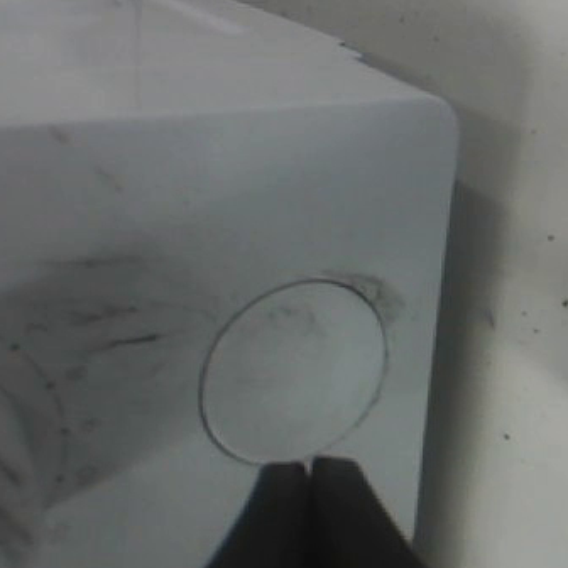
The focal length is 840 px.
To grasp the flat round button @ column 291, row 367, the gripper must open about 4 centimetres.
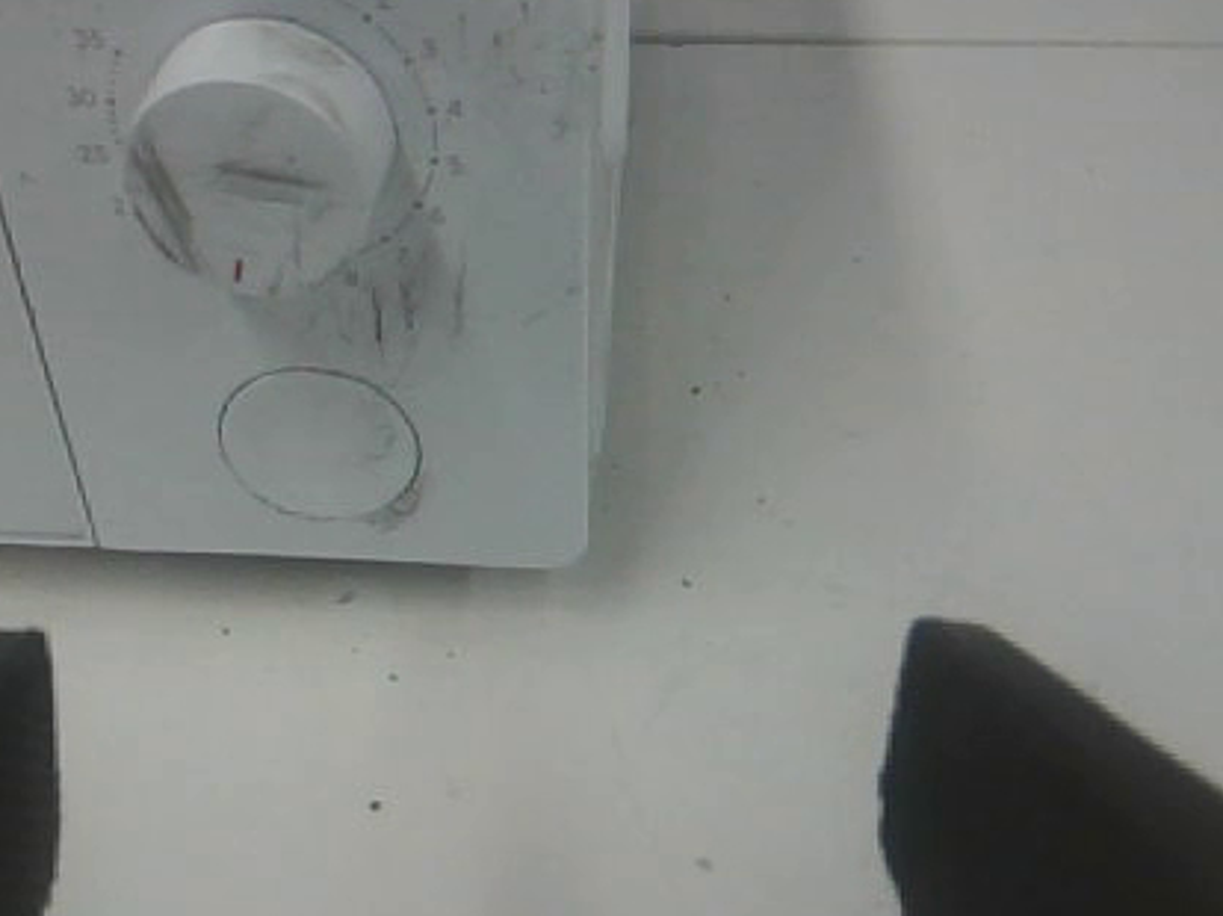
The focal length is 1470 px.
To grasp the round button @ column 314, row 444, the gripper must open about 4 centimetres.
